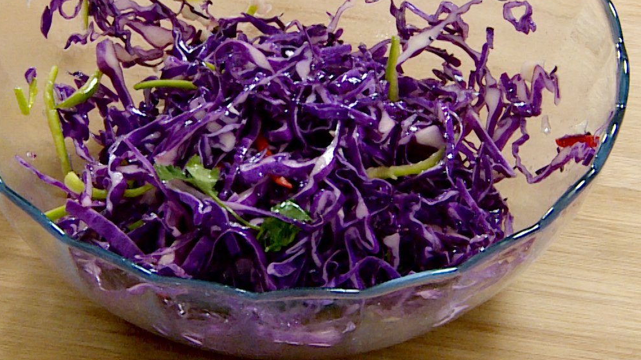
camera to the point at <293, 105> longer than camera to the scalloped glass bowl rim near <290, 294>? yes
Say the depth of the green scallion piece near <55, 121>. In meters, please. Maybe 0.575 meters.
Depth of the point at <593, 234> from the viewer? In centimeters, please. The point at <593, 234> sits about 57.4 centimeters away.
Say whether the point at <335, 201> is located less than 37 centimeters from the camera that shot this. no
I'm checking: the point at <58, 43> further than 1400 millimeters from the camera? no
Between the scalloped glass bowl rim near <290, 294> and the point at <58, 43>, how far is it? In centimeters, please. Looks like 19.2 centimeters.
